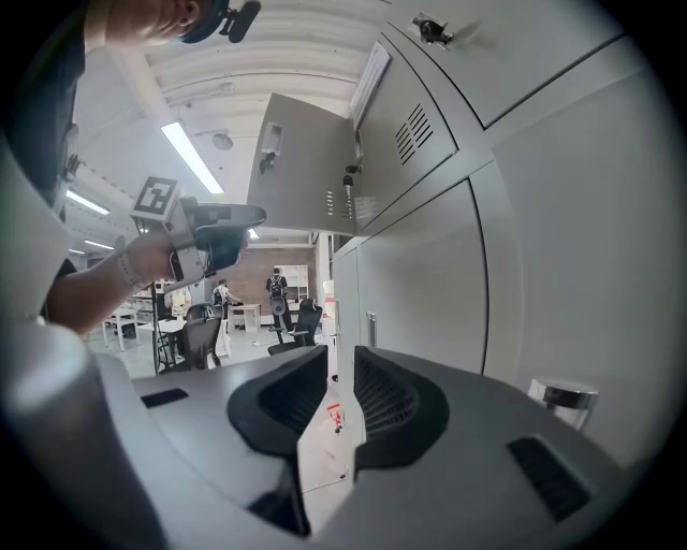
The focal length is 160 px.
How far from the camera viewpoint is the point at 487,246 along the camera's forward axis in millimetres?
100

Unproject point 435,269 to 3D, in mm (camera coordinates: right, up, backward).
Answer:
(98, 0, -157)

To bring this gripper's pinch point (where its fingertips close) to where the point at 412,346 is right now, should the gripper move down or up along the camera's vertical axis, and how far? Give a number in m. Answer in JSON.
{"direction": "down", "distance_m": 0.048}

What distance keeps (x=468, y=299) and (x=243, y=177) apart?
282.0 centimetres

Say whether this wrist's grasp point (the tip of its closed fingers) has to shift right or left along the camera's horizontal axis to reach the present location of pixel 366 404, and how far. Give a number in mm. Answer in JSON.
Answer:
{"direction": "right", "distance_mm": 23}

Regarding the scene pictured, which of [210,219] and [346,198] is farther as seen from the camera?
[346,198]

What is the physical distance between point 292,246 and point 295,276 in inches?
35.43

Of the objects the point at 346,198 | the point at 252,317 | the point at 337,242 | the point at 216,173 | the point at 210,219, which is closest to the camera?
the point at 210,219

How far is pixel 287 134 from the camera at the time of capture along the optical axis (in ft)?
1.017

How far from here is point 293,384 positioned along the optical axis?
0.233ft

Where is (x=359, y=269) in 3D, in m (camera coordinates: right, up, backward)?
(0.039, 0.000, -0.375)

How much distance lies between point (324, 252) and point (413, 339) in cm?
410.7

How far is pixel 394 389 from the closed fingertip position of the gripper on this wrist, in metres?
0.051

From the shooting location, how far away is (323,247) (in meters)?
4.235

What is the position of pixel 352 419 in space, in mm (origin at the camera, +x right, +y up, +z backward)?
(35, -514, -435)

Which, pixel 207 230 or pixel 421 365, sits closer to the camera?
pixel 421 365

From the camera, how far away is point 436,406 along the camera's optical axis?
0.146 feet

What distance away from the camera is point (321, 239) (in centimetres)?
424.4

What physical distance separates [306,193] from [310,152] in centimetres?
11.8

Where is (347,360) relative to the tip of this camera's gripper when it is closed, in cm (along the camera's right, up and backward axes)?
(2.2, -24.3, -37.7)

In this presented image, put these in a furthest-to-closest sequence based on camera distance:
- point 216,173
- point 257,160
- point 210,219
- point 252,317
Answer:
point 252,317, point 216,173, point 257,160, point 210,219

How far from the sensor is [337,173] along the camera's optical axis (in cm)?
35.6

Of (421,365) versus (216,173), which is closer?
(421,365)

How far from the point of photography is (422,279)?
177mm

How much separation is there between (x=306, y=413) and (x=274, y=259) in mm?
4900

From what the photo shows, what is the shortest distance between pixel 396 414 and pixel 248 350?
3649mm

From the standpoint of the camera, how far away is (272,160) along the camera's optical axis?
0.943 feet
